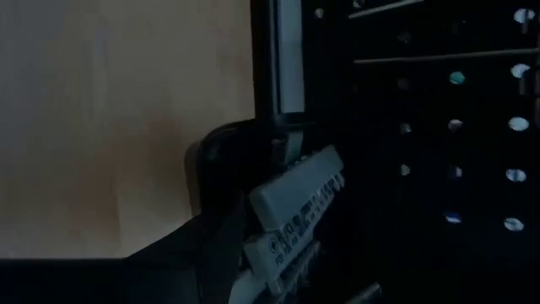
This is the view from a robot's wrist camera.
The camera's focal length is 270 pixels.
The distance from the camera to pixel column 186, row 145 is 18 cm.
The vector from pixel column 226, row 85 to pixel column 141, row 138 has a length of 8 cm.
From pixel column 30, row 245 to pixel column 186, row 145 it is 9 cm.
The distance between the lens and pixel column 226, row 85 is 22 cm.
